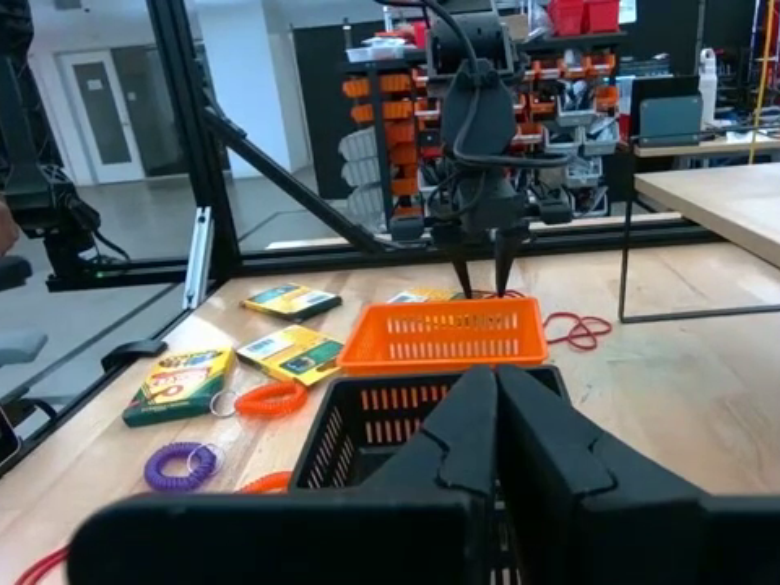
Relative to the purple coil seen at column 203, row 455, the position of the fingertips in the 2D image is higher.
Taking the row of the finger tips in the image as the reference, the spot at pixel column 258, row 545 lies below it.
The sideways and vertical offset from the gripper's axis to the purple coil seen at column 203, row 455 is 17.9 cm to the left and 18.3 cm down.
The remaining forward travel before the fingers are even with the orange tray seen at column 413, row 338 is 33.5 cm.
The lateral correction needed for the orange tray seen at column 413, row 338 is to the left.
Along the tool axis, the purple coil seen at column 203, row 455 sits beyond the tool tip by 21.8 cm.
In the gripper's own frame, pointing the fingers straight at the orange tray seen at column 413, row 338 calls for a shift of 3.2 cm to the left and 14.4 cm down.
